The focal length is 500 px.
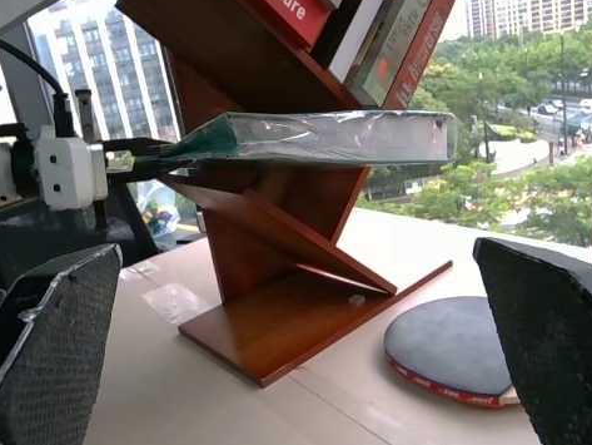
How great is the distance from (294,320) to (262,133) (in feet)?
0.846

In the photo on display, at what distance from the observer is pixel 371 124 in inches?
12.23

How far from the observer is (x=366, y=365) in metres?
0.424

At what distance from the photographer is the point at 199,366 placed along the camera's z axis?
1.523 feet

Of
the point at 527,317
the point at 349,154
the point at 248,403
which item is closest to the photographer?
the point at 527,317

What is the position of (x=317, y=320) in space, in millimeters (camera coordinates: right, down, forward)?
(19, 94, 485)

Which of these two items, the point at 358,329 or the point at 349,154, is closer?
the point at 349,154

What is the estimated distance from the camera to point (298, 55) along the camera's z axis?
35.1cm

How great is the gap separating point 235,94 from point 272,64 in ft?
0.347

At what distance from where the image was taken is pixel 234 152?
27.9 centimetres

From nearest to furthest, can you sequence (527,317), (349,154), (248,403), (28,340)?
(28,340) → (527,317) → (349,154) → (248,403)

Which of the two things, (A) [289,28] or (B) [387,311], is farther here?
(B) [387,311]

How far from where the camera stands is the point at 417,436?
1.127 ft

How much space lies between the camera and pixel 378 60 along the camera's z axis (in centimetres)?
37.2

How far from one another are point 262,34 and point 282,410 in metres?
0.283

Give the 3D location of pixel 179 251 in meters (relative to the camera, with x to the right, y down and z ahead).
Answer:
(-0.186, 0.046, 0.776)

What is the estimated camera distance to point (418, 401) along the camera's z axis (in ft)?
1.216

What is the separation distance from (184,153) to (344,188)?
16.2 centimetres

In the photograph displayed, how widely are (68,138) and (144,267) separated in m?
0.468

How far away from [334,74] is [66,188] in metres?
0.207

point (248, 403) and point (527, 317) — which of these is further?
point (248, 403)

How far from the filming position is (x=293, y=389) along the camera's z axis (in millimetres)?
411

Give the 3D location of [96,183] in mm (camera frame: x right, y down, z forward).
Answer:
(-137, -27, 327)
